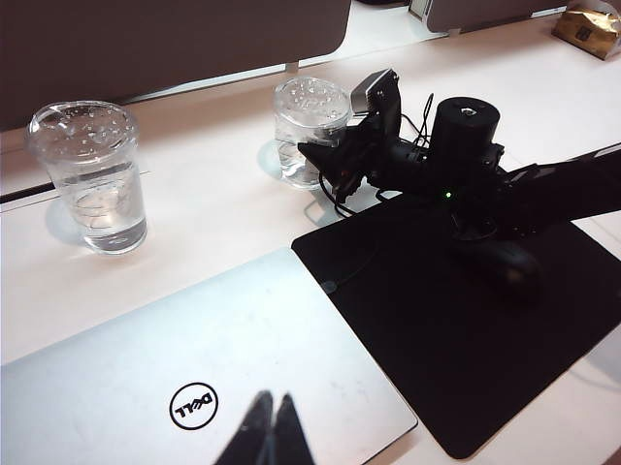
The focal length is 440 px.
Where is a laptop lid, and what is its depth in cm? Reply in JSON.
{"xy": [107, 396], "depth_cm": 37.8}
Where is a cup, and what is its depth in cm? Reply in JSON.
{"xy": [84, 139], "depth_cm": 39.6}
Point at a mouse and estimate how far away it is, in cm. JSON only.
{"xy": [509, 268], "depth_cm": 50.9}
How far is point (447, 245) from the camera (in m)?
0.56
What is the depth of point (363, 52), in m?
0.87
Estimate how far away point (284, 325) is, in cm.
44.1
